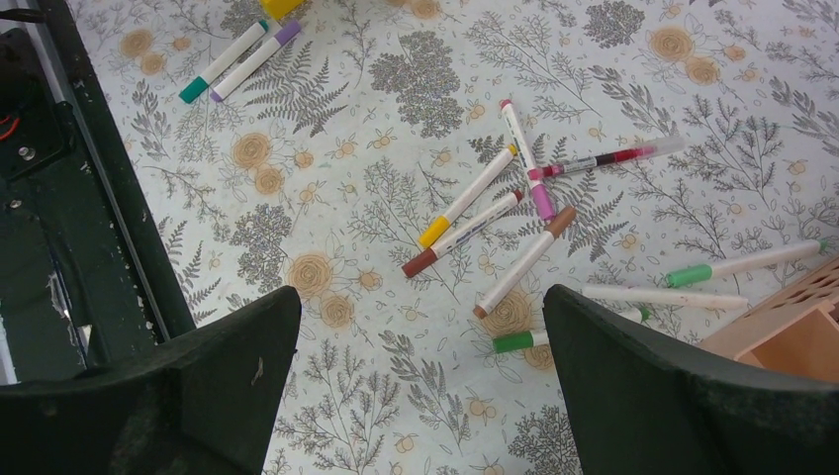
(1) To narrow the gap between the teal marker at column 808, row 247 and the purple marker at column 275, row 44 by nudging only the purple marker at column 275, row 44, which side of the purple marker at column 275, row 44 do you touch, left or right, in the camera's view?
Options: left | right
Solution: left
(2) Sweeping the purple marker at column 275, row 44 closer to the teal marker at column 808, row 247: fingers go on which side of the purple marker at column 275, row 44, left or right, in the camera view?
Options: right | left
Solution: left
